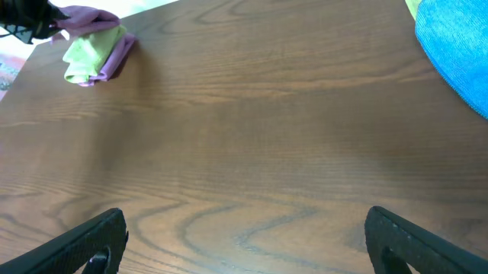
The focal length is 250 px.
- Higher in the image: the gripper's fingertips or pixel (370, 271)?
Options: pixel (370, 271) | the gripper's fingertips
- the gripper's fingertips
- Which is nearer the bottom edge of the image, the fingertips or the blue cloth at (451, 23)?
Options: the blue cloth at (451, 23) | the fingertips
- the fingertips
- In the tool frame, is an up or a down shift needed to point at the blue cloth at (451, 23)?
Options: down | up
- up
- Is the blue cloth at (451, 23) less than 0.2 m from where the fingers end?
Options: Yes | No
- No
